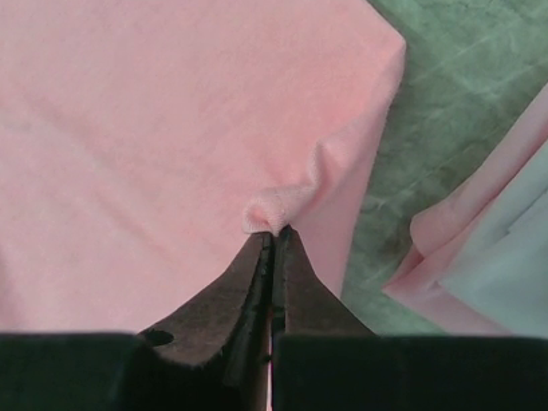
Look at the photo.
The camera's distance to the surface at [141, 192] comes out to 8.2 inches.
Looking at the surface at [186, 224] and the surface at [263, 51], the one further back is the surface at [186, 224].
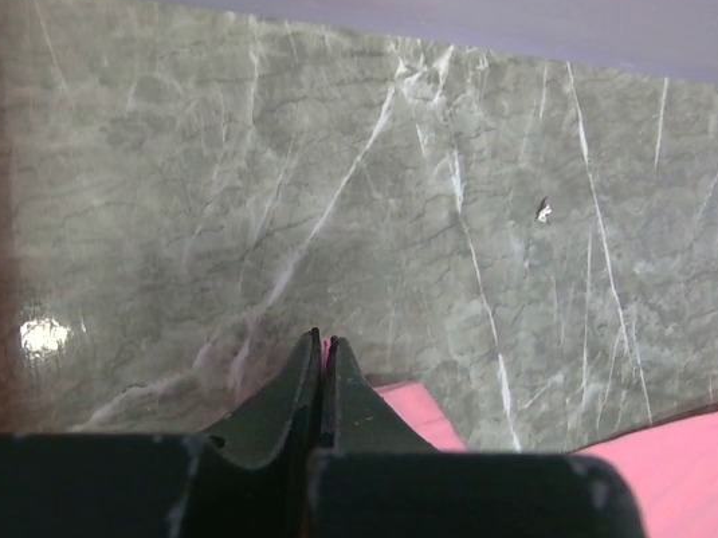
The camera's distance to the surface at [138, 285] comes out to 8.0 inches.
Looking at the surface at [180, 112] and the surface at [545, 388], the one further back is the surface at [545, 388].
